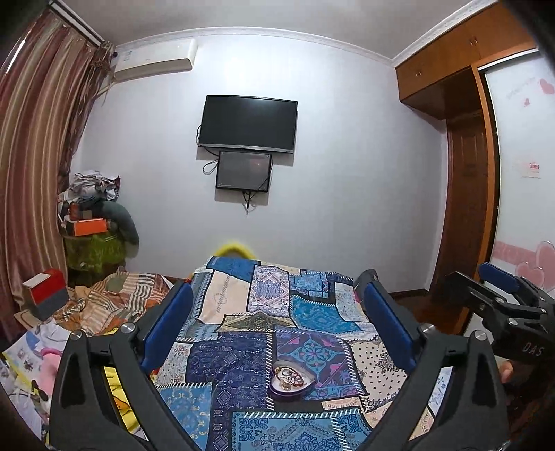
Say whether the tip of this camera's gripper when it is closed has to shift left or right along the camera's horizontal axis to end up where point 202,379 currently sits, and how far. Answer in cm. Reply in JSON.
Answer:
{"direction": "left", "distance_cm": 16.7}

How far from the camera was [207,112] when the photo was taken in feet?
4.70

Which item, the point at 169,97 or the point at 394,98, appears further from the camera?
the point at 394,98

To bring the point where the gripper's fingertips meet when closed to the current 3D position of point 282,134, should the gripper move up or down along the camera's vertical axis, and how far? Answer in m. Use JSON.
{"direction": "up", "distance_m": 0.711}

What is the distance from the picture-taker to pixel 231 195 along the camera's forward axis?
1.62 metres

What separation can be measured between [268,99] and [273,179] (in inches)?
25.51

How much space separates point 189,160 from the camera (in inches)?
60.86

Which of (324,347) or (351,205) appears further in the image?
(351,205)

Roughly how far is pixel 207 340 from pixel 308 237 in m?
1.35

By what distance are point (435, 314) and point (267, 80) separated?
2717mm

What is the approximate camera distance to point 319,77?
1553mm

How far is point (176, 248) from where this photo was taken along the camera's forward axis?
162.5cm

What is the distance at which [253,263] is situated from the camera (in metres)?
1.03

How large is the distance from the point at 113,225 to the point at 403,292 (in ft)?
9.30

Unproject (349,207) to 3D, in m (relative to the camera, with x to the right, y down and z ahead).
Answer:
(0.604, -0.136, 1.745)

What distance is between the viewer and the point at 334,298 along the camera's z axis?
93.0 cm

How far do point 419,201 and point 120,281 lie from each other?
8.385 ft

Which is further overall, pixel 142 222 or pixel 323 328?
pixel 142 222

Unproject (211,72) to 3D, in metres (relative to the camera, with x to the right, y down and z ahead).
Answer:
(-0.580, -1.307, 1.445)

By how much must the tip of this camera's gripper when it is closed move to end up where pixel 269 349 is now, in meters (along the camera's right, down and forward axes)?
(-0.023, 0.274, 0.327)

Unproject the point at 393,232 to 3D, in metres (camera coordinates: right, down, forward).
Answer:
(1.094, 0.083, 1.837)

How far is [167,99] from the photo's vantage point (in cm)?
143.6

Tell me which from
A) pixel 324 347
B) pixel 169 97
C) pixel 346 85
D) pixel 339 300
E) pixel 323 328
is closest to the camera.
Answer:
pixel 324 347

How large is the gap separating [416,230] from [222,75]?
7.759 ft

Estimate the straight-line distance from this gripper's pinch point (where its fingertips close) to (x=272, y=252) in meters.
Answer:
1.61

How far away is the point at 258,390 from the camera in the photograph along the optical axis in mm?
334

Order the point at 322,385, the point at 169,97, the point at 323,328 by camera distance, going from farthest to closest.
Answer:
the point at 169,97 → the point at 323,328 → the point at 322,385
